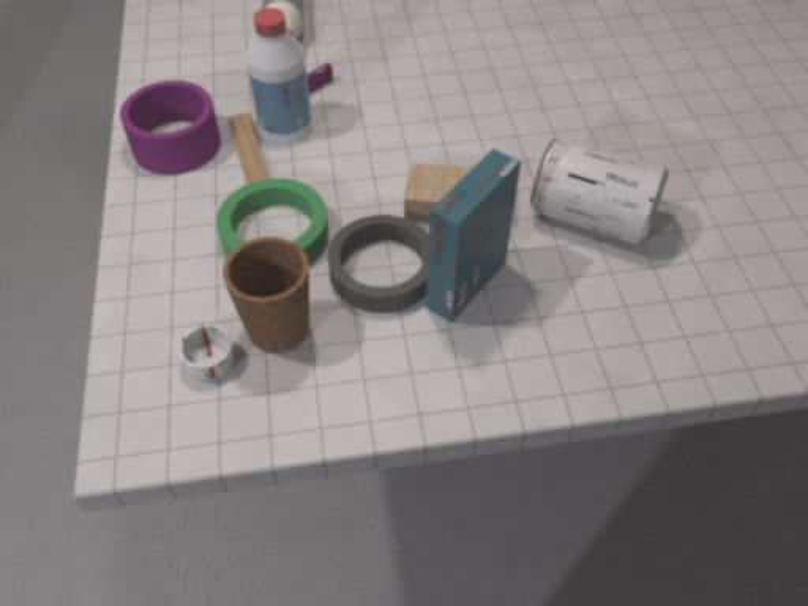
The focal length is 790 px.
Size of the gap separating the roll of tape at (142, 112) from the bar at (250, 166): 0.012 m
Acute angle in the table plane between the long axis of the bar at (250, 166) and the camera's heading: 18°
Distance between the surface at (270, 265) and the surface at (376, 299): 0.094 m
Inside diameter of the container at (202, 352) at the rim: 0.038 m
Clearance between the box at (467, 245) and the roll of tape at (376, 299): 0.009 m
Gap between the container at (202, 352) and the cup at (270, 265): 0.013 m
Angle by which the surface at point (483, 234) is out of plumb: 0°
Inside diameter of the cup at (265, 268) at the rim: 0.059 m
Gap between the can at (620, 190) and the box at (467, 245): 0.051 m
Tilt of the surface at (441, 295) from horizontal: 90°
